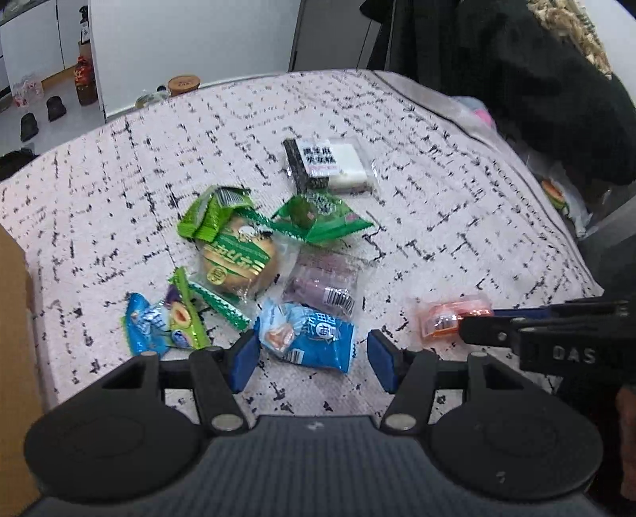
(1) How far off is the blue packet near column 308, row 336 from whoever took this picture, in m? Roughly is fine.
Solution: Looks like 0.16 meters.
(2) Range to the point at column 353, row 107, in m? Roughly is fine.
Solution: 0.35 meters from the camera.
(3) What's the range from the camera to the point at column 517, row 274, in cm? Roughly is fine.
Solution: Its depth is about 23 centimeters.
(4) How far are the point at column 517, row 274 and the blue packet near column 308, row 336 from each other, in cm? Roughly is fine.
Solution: Estimated: 21 centimeters.
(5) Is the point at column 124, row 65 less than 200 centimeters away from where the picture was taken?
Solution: yes
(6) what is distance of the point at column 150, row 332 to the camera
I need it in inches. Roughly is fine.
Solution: 6 inches from the camera.
